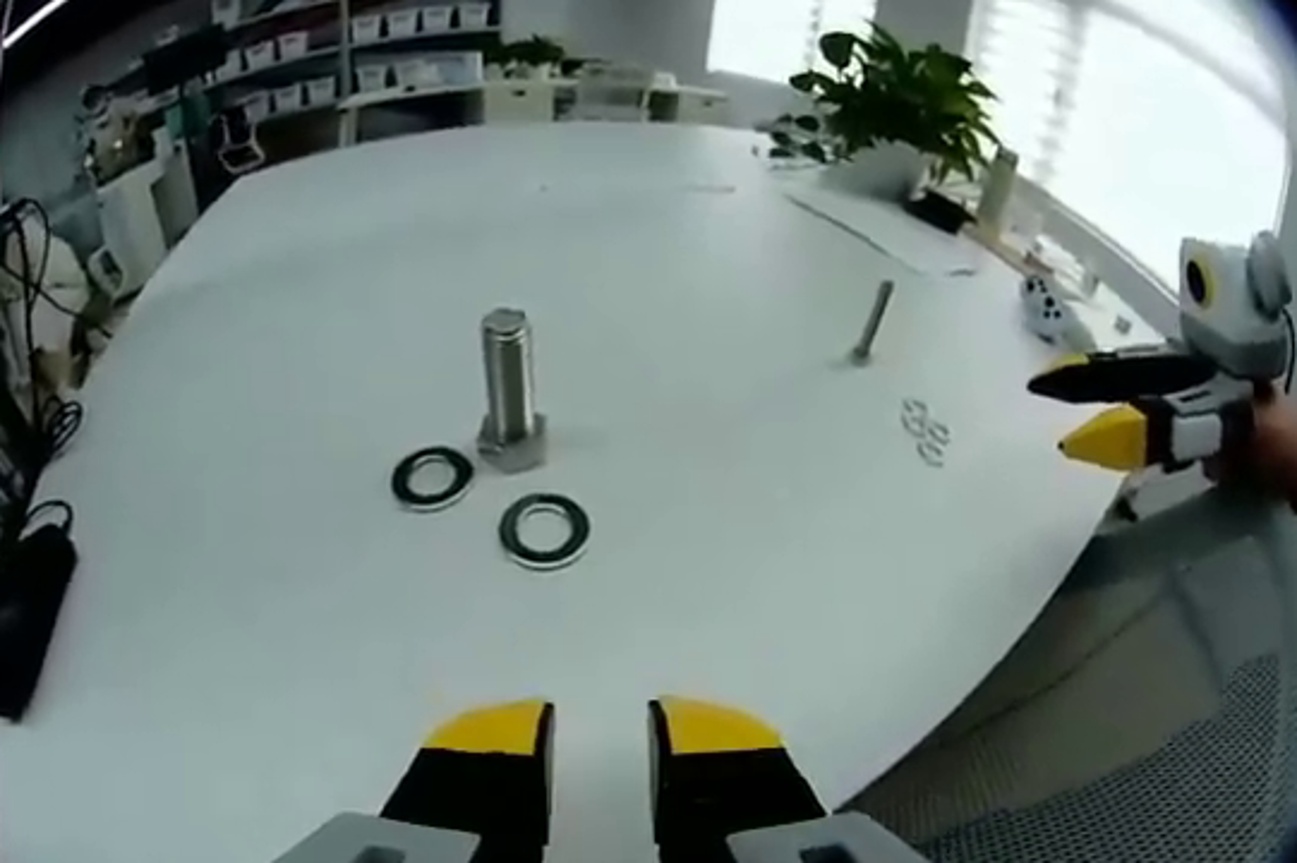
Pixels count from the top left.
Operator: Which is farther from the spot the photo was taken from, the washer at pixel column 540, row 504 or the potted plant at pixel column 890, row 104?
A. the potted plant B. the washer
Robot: A.
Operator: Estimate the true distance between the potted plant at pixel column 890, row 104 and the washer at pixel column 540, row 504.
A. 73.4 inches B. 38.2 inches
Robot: B.
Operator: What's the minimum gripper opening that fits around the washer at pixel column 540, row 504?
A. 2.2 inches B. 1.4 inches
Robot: B.
